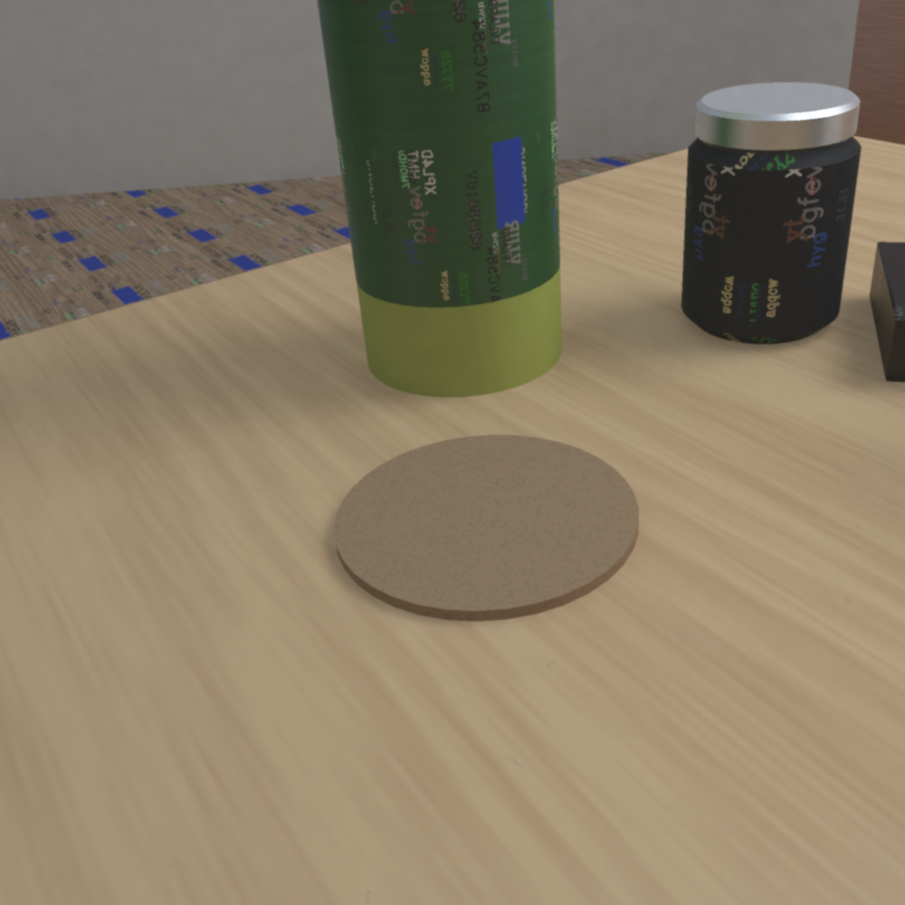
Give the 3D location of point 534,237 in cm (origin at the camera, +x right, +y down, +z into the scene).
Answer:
(3.2, -8.4, 38.1)

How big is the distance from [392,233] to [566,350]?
0.10 meters

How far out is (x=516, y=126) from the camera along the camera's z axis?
0.35 m

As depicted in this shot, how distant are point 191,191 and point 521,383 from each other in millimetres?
3261

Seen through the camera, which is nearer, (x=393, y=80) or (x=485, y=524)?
(x=485, y=524)

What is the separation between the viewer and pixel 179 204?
3264 mm

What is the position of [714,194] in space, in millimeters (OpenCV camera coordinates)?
(107, -105, 396)

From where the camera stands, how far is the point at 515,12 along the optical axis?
1.102 ft

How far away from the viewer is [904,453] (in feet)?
1.11

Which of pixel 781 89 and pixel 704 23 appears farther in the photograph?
pixel 704 23

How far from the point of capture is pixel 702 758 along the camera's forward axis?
233 millimetres

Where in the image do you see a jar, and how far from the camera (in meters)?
(769, 210), 0.386 meters

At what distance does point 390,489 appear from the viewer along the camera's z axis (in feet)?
1.11

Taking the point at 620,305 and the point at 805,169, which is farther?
the point at 620,305

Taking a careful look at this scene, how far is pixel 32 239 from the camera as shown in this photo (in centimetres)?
306.2

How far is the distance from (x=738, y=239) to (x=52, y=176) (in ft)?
11.63

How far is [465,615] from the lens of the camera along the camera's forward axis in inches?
11.08

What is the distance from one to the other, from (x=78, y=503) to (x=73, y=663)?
0.09 meters
